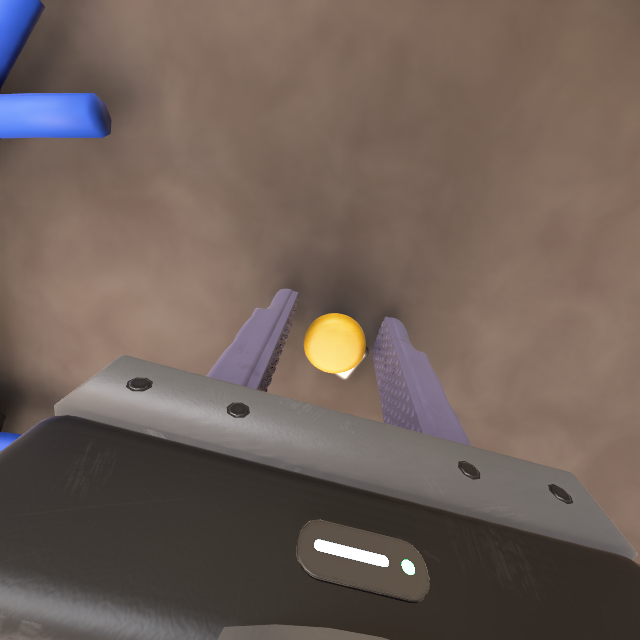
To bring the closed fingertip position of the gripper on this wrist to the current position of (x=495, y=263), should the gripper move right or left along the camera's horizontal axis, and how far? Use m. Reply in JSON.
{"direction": "right", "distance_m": 0.086}

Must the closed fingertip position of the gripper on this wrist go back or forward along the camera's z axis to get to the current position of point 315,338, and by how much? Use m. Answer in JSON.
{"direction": "back", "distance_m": 0.023}

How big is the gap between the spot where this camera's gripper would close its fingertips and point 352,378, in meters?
0.044

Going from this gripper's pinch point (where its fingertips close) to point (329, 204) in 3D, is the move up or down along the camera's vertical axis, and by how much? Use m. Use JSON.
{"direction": "up", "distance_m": 0.063}

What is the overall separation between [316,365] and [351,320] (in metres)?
0.030

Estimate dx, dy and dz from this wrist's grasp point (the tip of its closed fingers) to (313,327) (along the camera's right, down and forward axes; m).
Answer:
(-0.013, 0.002, -0.024)

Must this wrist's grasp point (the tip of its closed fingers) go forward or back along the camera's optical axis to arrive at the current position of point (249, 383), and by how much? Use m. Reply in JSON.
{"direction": "back", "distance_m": 0.091}

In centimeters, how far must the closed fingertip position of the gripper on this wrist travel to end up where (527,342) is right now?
11.3

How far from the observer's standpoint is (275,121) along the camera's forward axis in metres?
0.160

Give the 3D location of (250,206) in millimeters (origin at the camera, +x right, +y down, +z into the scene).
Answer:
(-37, -61, 175)

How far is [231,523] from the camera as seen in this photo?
0.045 metres

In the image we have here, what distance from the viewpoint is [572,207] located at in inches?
6.44

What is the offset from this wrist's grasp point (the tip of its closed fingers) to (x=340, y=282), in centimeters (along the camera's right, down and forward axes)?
(0.2, -2.3, 0.1)

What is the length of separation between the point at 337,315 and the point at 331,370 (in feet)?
0.096

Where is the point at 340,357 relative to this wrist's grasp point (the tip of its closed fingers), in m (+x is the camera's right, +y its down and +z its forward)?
(0.001, 0.017, -0.020)

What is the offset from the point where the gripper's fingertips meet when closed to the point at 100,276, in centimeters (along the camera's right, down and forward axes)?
(-14.2, -2.8, 1.0)

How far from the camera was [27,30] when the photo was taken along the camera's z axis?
12.8 centimetres

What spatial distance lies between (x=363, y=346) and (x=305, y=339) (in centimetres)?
2.9

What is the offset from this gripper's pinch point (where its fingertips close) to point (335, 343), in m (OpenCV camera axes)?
(-0.002, 0.010, -0.023)

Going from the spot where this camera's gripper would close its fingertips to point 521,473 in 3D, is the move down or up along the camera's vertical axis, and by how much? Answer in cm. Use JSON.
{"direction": "down", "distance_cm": 3.3}
